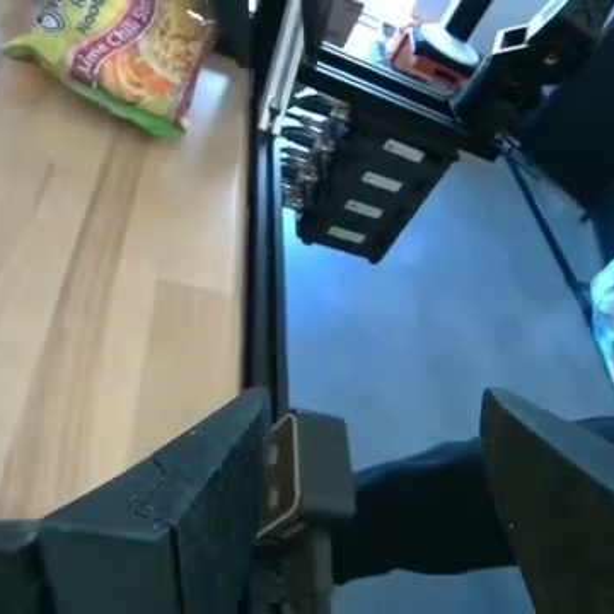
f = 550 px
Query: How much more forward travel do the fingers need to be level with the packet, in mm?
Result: roughly 307 mm
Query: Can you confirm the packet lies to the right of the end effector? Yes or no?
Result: no
